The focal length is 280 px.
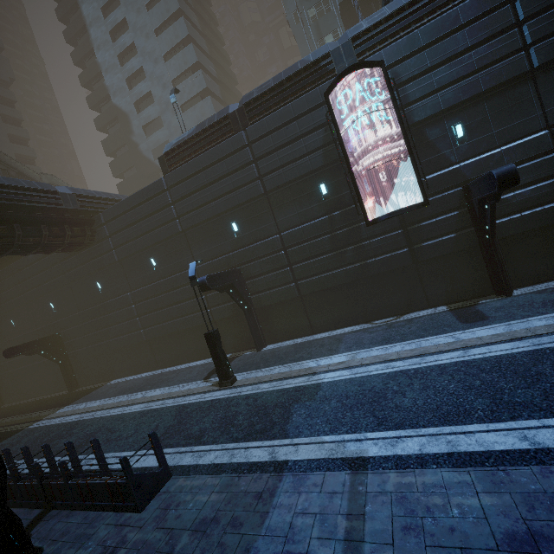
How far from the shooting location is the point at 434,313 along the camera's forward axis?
1238 centimetres

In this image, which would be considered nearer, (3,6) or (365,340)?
(365,340)

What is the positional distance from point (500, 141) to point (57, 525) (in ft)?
63.3

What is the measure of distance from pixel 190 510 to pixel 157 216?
16.0 m

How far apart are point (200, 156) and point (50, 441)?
1609cm

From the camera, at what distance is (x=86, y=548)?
5656mm

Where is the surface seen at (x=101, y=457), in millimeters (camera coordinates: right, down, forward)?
(-4954, 5101, 7828)

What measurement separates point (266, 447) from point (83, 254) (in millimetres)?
20634

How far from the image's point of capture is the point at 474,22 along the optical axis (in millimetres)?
11273

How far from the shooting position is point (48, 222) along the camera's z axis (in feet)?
56.2

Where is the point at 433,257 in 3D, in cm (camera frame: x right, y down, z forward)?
(723, -90, 1281)

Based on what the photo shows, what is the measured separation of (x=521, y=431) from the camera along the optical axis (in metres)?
4.96

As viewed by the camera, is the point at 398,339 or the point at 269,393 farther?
the point at 398,339

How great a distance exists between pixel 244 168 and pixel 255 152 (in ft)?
3.56

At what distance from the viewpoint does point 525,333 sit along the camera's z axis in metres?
8.15

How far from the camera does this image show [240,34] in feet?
200

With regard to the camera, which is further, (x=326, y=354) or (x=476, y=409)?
(x=326, y=354)

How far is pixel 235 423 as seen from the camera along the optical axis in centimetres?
863

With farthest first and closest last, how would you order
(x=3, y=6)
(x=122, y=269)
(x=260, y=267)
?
(x=3, y=6), (x=122, y=269), (x=260, y=267)

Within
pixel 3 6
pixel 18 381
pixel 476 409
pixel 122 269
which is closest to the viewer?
pixel 476 409

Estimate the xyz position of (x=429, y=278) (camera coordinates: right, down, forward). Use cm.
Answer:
(727, 6, 1317)

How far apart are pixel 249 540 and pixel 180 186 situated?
54.9ft

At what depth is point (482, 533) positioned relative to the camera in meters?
3.64
